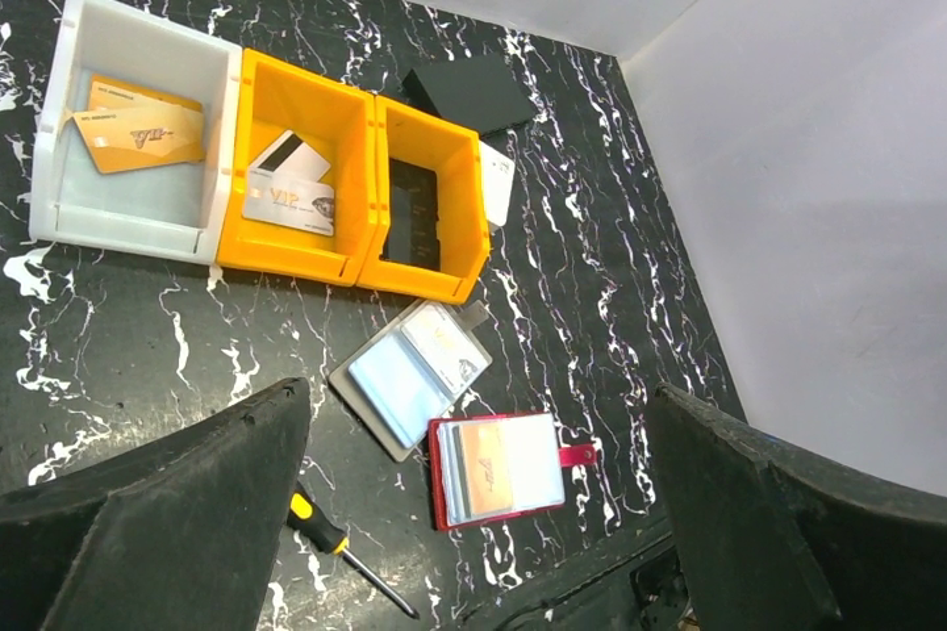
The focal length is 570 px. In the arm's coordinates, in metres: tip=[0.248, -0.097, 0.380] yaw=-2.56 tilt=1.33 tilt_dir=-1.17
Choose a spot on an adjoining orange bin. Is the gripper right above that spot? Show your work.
Adjoining orange bin: pixel (286, 258)
Where the gripper would land: (195, 495)
Error right in the picture ≈ 0.028 m
Error up in the picture ≈ 0.191 m
Picture right, in the arm's axes = (cos(yaw), sin(yaw)) = (cos(-2.56), sin(-2.56)) = (-0.836, -0.549)
Picture up, in the arm's axes = (-sin(yaw), cos(yaw)) = (0.549, -0.836)
Move = error right × picture right + error up × picture up = 0.028 × (-0.836, -0.549) + 0.191 × (0.549, -0.836) = (0.081, -0.175) m
New position = tip + move = (0.248, -0.097) + (0.081, -0.175) = (0.329, -0.272) m
Distance to move = √(0.081² + (-0.175)²) = 0.193 m
Lined up (within 0.02 m)? 0.193 ≥ 0.02, so no
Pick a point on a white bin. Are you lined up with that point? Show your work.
White bin: pixel (49, 132)
Where the gripper would land: (195, 495)
Error right in the picture ≈ -0.146 m
Error up in the picture ≈ 0.219 m
Picture right, in the arm's axes = (cos(yaw), sin(yaw)) = (cos(-2.56), sin(-2.56)) = (-0.836, -0.549)
Picture up, in the arm's axes = (-sin(yaw), cos(yaw)) = (0.549, -0.836)
Move = error right × picture right + error up × picture up = -0.146 × (-0.836, -0.549) + 0.219 × (0.549, -0.836) = (0.242, -0.103) m
New position = tip + move = (0.248, -0.097) + (0.242, -0.103) = (0.490, -0.200) m
Distance to move = √(0.242² + (-0.103)²) = 0.263 m
Lined up (within 0.02 m)? 0.263 ≥ 0.02, so no
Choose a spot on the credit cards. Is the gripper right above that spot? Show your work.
Credit cards: pixel (495, 466)
Where the gripper would land: (195, 495)
Error right in the picture ≈ 0.267 m
Error up in the picture ≈ 0.044 m
Picture right, in the arm's axes = (cos(yaw), sin(yaw)) = (cos(-2.56), sin(-2.56)) = (-0.836, -0.549)
Picture up, in the arm's axes = (-sin(yaw), cos(yaw)) = (0.549, -0.836)
Move = error right × picture right + error up × picture up = 0.267 × (-0.836, -0.549) + 0.044 × (0.549, -0.836) = (-0.199, -0.183) m
New position = tip + move = (0.248, -0.097) + (-0.199, -0.183) = (0.049, -0.280) m
Distance to move = √((-0.199)² + (-0.183)²) = 0.270 m
Lined up (within 0.02 m)? 0.270 ≥ 0.02, so no
